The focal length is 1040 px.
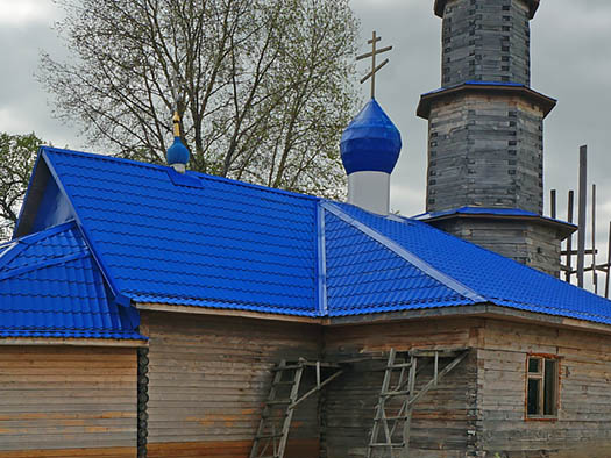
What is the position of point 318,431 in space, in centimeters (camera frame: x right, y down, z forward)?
(22, 371, 1944)

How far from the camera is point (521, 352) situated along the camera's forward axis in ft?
60.2

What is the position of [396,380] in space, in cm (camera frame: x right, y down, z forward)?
(155, 261, 1833)

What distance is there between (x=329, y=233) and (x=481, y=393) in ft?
18.3

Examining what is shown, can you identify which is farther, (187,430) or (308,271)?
(308,271)

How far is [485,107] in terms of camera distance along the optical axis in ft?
88.8

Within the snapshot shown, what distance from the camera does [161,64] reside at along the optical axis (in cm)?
3117

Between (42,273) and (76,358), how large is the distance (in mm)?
1500

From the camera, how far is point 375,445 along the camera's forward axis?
17.2m

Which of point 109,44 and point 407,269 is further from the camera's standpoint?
point 109,44

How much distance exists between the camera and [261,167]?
31.8 meters

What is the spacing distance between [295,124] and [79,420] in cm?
1732

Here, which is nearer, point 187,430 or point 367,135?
point 187,430

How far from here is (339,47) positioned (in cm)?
3213

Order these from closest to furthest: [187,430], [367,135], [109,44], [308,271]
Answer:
1. [187,430]
2. [308,271]
3. [367,135]
4. [109,44]

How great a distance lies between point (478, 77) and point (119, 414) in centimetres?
1479

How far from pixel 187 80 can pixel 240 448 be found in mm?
15513

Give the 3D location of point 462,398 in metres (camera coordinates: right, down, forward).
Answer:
(2.54, 2.74, 17.37)

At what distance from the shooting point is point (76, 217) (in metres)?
17.8

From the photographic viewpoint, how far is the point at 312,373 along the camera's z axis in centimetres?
1927

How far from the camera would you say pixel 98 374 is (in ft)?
52.7

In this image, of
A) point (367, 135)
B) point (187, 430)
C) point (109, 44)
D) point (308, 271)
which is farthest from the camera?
point (109, 44)

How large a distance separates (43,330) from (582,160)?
82.2ft
